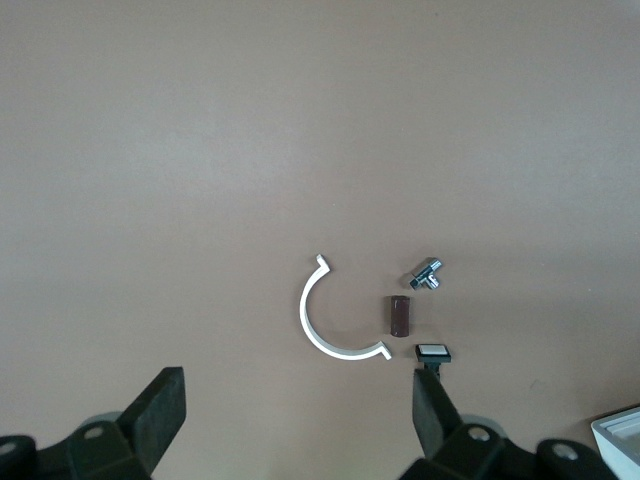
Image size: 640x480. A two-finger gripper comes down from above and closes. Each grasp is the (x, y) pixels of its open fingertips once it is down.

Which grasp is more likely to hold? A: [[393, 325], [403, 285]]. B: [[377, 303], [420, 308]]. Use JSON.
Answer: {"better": "B", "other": "finger_hits_object"}

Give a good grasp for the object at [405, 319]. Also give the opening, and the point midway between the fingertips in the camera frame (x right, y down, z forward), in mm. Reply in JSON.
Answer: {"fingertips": [[384, 313], [413, 314]], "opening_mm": 47, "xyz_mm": [122, 112, 622]}

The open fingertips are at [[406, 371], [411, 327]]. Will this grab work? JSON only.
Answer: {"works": false, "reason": "slips"}

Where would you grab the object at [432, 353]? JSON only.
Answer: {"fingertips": [[430, 367], [431, 338]]}

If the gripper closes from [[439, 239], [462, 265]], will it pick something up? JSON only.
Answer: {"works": false, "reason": "misses"}

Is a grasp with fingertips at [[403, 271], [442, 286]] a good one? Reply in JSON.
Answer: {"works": true}

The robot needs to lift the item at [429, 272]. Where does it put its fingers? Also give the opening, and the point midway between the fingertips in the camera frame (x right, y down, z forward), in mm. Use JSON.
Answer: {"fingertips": [[415, 262], [438, 290]], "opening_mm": 58, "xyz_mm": [165, 51, 614]}

